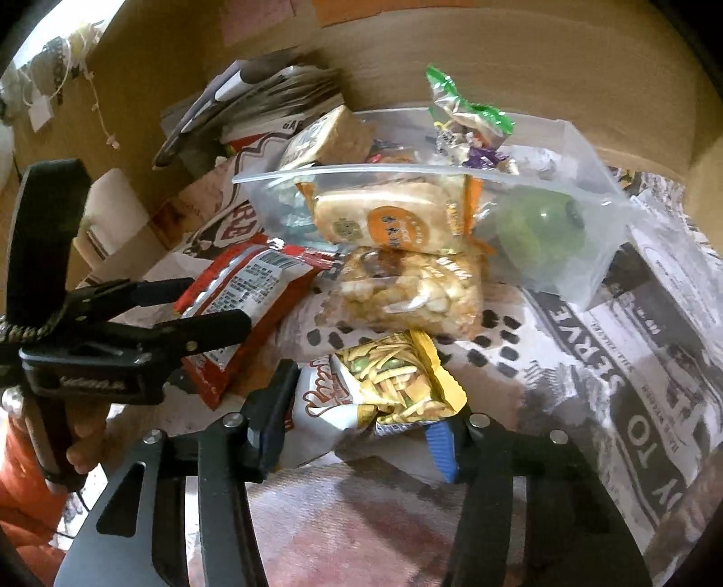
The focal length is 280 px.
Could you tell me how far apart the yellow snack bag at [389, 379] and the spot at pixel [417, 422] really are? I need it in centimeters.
1.8 cm
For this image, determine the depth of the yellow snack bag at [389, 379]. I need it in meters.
0.094 m
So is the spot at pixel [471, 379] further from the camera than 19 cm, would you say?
no
